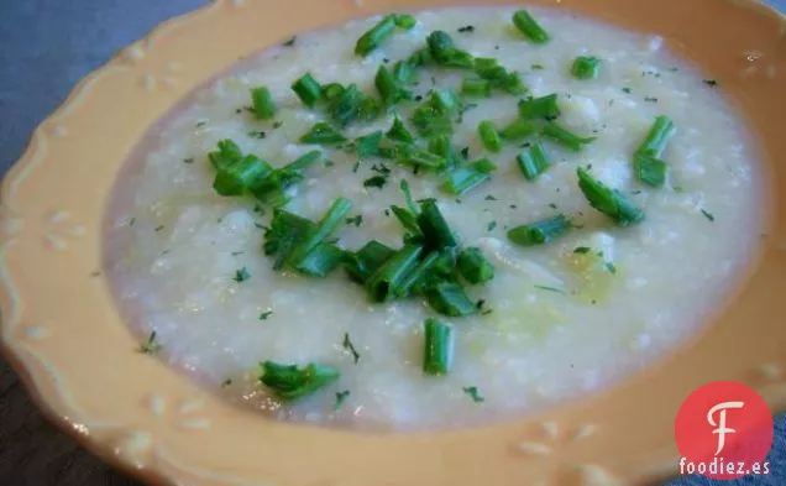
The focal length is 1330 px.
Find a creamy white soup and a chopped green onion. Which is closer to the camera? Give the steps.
Creamy white soup: pixel (462, 220), depth ~ 34.0 cm
Chopped green onion: pixel (295, 379), depth ~ 29.6 cm
Compare the depths: 29.6 < 34.0
Closer to the camera: chopped green onion
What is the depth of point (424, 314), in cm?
31.6
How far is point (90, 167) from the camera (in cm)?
37.8
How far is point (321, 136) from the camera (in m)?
0.374
